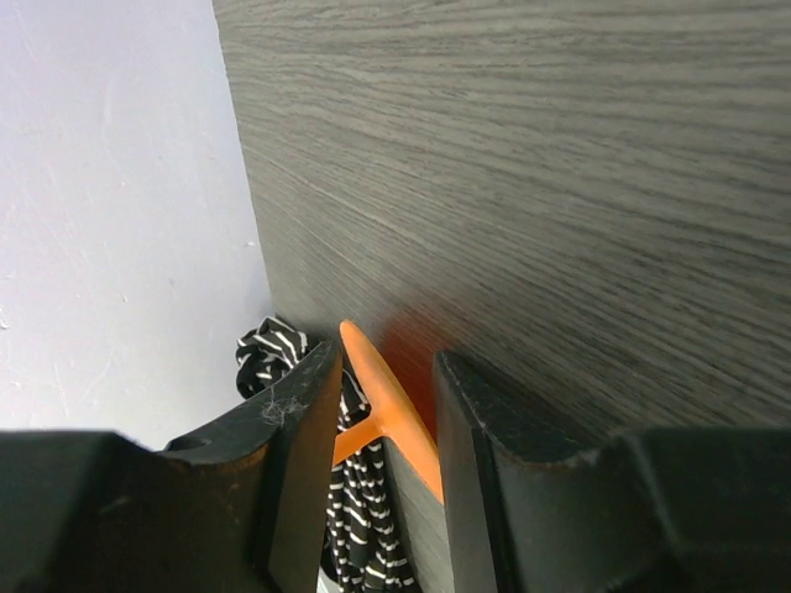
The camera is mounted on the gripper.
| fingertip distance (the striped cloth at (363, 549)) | 13.2cm. |
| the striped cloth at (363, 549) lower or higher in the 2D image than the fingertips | Lower. |
